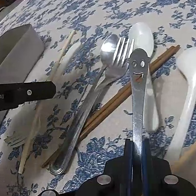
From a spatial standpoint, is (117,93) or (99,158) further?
(117,93)

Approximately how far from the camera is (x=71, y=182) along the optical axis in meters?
0.157

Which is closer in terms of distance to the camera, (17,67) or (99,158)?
(99,158)

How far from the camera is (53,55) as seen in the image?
0.292 metres

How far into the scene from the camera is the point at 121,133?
0.167 meters

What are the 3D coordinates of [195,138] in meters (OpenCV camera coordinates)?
(0.083, 0.036, 0.135)

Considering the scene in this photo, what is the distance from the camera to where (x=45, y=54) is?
307 mm

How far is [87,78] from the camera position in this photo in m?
0.226

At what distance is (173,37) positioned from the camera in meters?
0.213

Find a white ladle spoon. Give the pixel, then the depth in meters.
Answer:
(195, 77), 0.150 meters

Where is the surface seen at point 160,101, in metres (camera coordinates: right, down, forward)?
(0.062, 0.003, 0.169)

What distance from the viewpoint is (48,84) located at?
0.188 meters

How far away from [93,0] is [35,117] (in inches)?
11.99

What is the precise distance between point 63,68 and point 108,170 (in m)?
0.196

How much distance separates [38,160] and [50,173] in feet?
0.076

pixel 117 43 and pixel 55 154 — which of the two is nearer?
pixel 55 154

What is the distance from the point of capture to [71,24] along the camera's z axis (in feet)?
1.110

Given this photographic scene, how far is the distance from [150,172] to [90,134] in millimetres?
104

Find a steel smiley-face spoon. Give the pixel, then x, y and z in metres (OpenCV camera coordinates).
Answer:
(138, 85), at (0.033, -0.010, 0.143)
